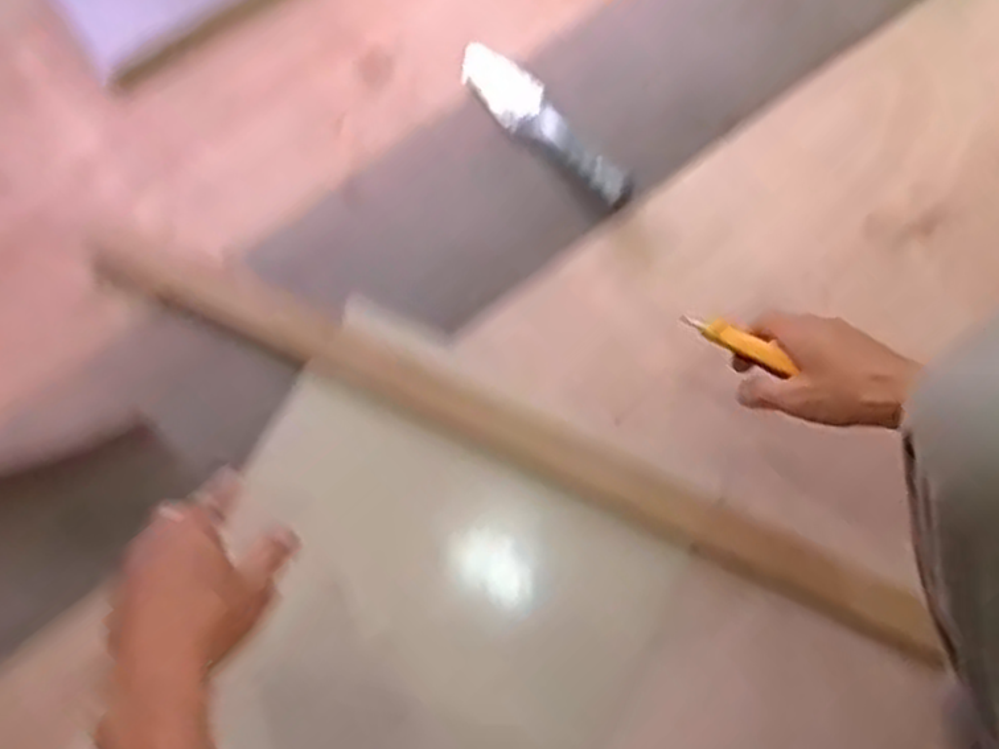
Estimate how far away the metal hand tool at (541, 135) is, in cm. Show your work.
Edge pixels: (465, 50), (623, 208)
Actual size across the line of sight ~ 19.5 cm
Size in pixels = sqrt((623 - 465)**2 + (208 - 50)**2) = 223 px
Focal length ~ 1020 px
Distance from the camera = focal length * actual size / size in pixels = 1020 * 19.5 / 223 = 89.2 cm
